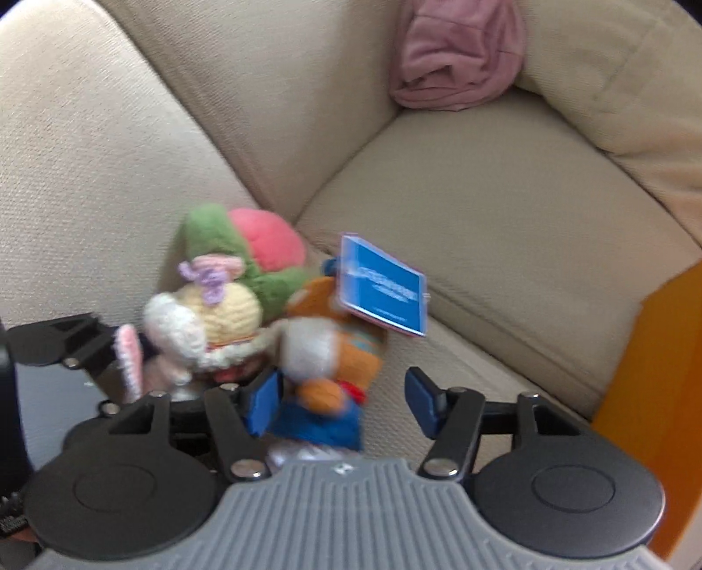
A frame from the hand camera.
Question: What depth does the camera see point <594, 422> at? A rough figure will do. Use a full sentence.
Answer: In camera coordinates, point <594, 422> has a depth of 0.15 m.

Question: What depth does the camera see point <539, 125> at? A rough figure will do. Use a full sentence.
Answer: In camera coordinates, point <539, 125> has a depth of 0.24 m.

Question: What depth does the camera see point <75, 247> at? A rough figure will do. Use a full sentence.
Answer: In camera coordinates, point <75, 247> has a depth of 0.16 m.

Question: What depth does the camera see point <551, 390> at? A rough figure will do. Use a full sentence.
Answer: In camera coordinates, point <551, 390> has a depth of 0.17 m.

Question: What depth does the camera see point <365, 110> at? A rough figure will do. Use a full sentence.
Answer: In camera coordinates, point <365, 110> has a depth of 0.28 m.

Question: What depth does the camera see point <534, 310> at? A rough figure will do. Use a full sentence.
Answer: In camera coordinates, point <534, 310> has a depth of 0.19 m.

